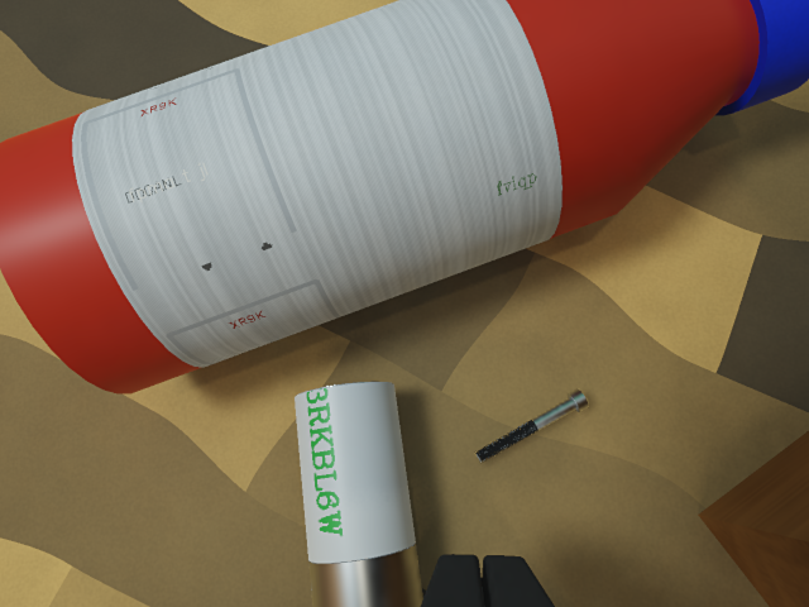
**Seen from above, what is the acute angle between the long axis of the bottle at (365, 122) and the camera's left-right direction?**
20 degrees

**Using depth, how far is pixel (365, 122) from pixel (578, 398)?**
7.3 centimetres

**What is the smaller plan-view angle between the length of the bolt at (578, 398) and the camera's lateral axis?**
29 degrees

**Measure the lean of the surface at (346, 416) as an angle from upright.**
82 degrees

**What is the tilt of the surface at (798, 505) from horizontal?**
90 degrees

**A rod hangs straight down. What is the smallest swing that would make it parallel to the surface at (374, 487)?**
61 degrees

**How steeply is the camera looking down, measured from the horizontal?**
75 degrees

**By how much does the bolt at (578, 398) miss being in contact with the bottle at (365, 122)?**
3.3 centimetres

